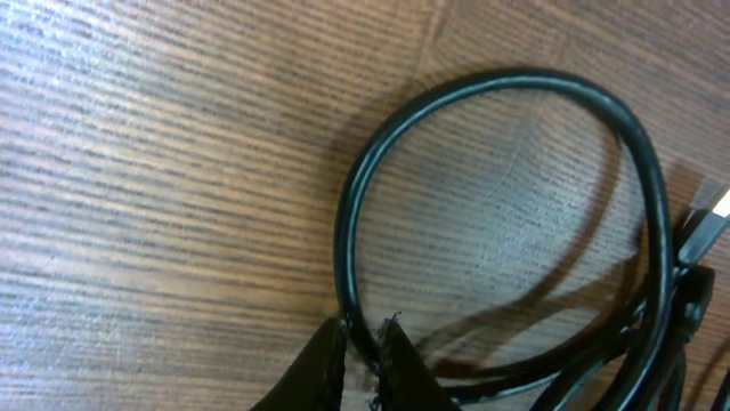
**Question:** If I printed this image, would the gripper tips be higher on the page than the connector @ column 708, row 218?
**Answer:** No.

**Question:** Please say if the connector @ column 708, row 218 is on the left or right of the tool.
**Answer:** Right.

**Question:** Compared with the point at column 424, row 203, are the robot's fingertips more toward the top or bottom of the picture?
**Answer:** Bottom.

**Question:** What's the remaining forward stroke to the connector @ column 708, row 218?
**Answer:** 36 mm.

